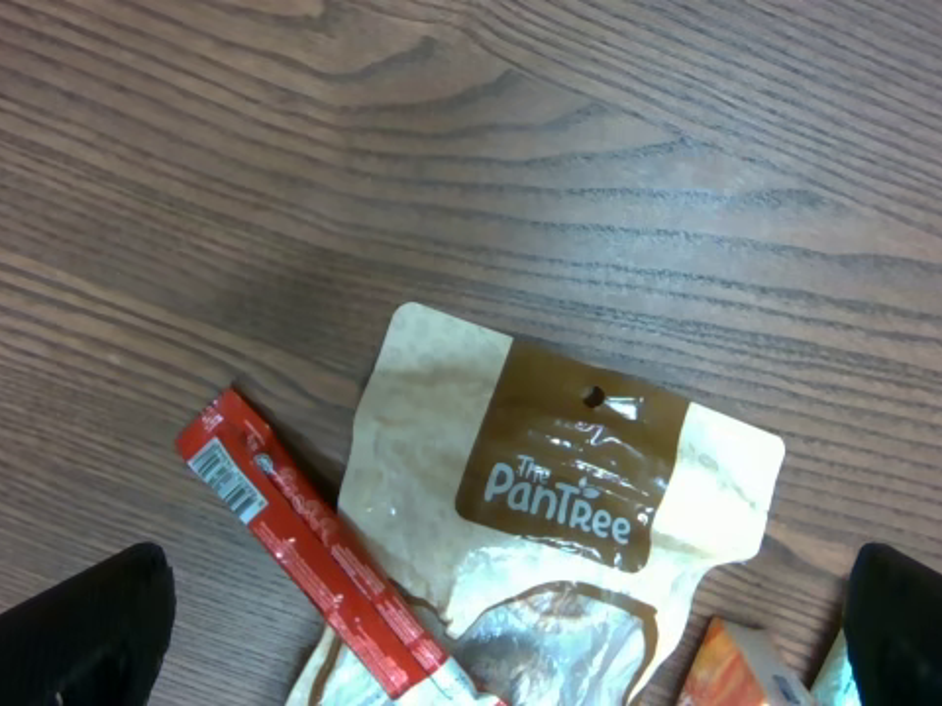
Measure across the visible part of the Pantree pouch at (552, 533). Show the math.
Real span ~ 13.5 cm
Opposite edges: (349, 464), (696, 583)
Span in the image = sqrt((696 - 349)**2 + (583 - 464)**2) = 367 px
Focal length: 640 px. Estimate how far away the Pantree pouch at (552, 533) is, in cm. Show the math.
Depth = focal length * real span / span in the image = 640 * 13.5 / 367 = 23.5 cm
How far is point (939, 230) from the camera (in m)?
0.230
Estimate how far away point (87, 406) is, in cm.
23.5
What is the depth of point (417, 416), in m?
0.223
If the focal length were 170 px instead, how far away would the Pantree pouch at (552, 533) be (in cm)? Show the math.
Depth = focal length * real span / span in the image = 170 * 13.5 / 367 = 6.3 cm
